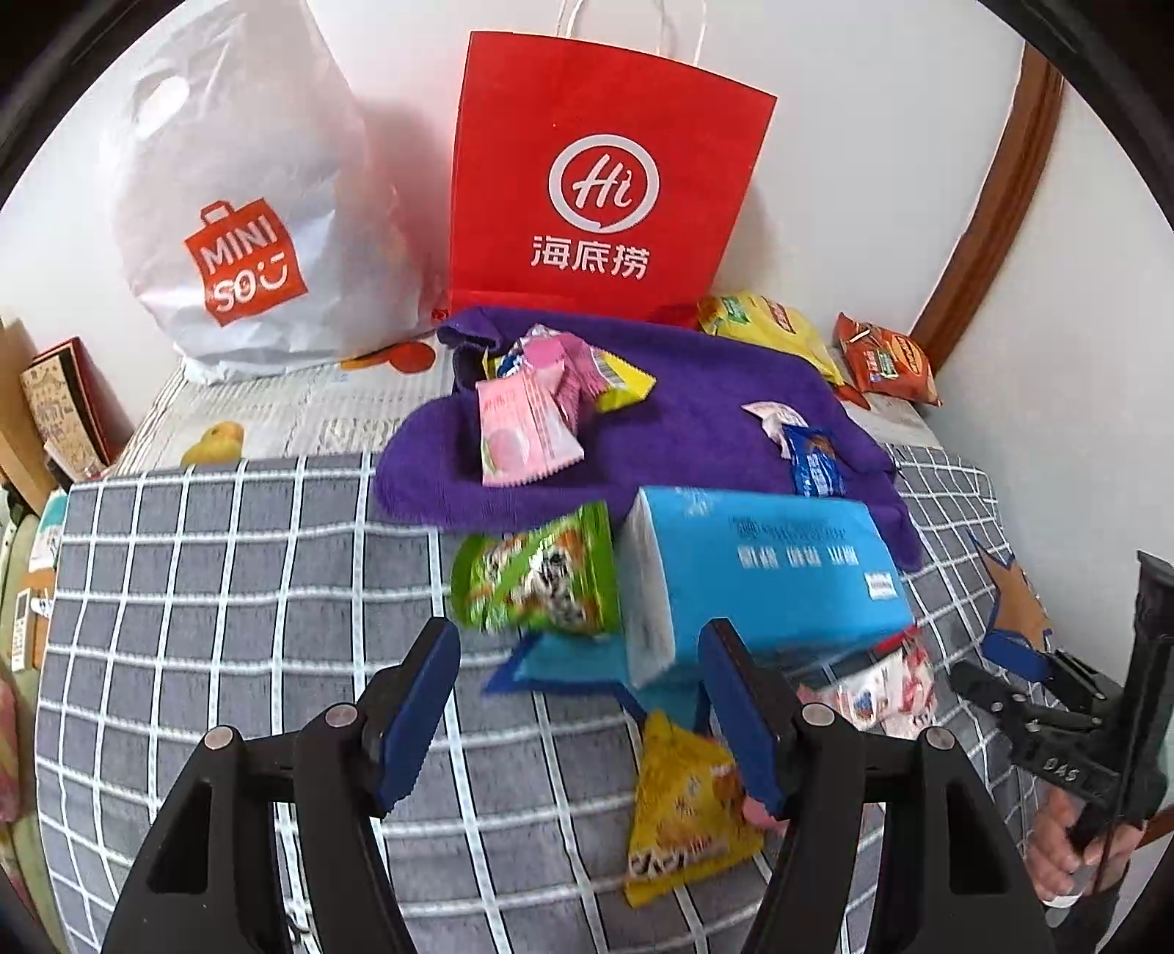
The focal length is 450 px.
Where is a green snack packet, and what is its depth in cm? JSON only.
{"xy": [548, 577], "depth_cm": 18.5}
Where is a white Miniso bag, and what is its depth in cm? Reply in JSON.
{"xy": [258, 240], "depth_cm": 20.8}
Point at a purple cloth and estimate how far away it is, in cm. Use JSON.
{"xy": [690, 435], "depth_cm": 33.1}
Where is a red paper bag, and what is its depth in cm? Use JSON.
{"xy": [601, 166], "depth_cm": 26.0}
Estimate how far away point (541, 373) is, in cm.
24.7
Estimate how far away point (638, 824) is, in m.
0.15
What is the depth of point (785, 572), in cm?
19.1
